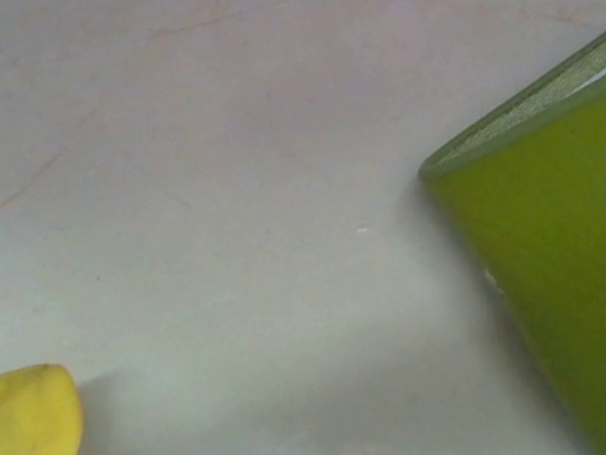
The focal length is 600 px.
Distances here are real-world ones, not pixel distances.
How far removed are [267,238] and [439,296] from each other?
3.3cm

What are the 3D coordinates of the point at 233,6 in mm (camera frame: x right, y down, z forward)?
(-12, -38, 102)

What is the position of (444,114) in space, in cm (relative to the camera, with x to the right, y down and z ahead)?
(2.5, -2.0, 10.5)

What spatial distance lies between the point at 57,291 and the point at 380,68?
6.9 centimetres

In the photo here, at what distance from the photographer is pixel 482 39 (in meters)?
0.102

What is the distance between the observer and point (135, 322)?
112mm

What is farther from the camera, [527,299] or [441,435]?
[441,435]

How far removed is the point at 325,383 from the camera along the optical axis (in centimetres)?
11.3

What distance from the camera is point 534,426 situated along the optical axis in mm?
115

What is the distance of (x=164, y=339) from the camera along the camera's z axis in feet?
0.368

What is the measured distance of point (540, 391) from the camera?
0.114m

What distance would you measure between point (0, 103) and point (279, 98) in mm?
47

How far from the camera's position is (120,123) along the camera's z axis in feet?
0.347

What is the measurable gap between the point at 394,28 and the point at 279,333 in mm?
58

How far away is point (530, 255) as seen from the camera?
0.296 feet

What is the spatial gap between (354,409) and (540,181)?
55 millimetres

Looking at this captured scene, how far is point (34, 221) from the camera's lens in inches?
4.28

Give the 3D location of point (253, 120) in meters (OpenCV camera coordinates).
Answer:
(-0.009, -0.019, 0.105)

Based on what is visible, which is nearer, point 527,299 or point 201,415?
point 527,299
